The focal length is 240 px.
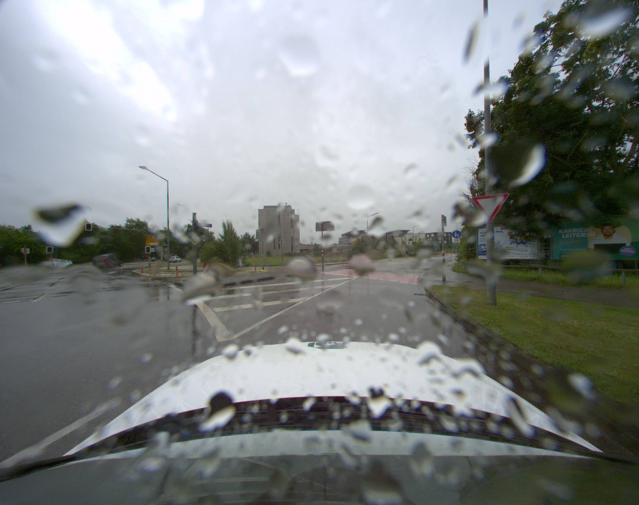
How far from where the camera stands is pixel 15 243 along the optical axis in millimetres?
44128

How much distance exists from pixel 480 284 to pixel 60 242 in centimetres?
7581

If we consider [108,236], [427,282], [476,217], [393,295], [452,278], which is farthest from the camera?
[108,236]

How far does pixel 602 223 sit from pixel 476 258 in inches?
287

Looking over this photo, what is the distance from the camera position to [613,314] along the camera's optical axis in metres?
5.77

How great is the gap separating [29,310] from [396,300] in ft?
34.8

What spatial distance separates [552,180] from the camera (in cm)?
1532

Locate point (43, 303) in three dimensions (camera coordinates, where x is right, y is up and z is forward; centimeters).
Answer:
(-909, -169, 774)

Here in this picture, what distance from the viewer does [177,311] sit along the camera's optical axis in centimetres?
1041

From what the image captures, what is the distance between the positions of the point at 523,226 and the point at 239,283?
18885 mm

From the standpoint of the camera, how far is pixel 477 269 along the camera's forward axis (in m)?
16.2

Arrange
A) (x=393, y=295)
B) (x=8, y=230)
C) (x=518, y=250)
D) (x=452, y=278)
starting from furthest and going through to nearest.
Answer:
(x=8, y=230)
(x=518, y=250)
(x=452, y=278)
(x=393, y=295)

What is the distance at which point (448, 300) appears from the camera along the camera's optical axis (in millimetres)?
6928

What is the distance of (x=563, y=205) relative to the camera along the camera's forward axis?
1449cm

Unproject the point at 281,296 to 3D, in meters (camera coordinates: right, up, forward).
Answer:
(-1.54, -1.65, 8.76)

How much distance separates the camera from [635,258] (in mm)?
13729

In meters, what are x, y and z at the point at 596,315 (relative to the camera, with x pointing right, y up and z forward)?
(6.39, -1.49, 5.60)

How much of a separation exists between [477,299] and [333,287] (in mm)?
5498

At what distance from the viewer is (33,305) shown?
292 inches

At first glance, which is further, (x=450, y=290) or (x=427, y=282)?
(x=427, y=282)

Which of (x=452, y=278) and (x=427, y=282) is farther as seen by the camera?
(x=452, y=278)

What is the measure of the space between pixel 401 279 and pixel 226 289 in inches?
380
